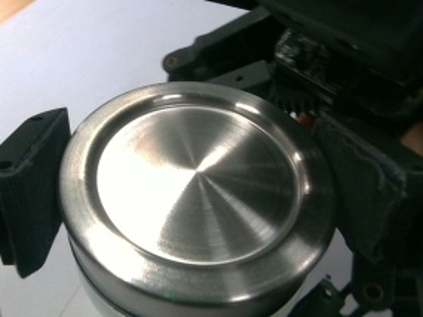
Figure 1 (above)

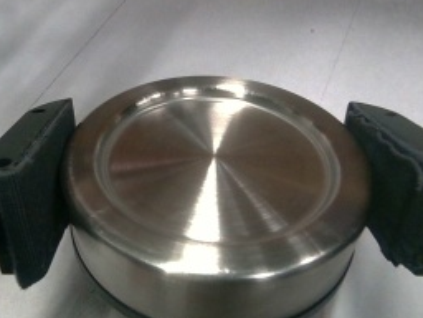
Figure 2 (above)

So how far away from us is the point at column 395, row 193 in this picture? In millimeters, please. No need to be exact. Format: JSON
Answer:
{"answer_mm": 82}
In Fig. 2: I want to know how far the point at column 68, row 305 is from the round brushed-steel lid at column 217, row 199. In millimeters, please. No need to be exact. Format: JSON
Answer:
{"answer_mm": 55}
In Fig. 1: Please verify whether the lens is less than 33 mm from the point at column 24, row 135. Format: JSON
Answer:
{"answer": false}
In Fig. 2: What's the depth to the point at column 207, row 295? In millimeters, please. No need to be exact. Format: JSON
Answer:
{"answer_mm": 65}
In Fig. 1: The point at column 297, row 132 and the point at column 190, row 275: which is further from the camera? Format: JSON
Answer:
{"answer": "point at column 297, row 132"}
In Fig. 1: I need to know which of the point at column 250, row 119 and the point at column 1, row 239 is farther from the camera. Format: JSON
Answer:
{"answer": "point at column 250, row 119"}
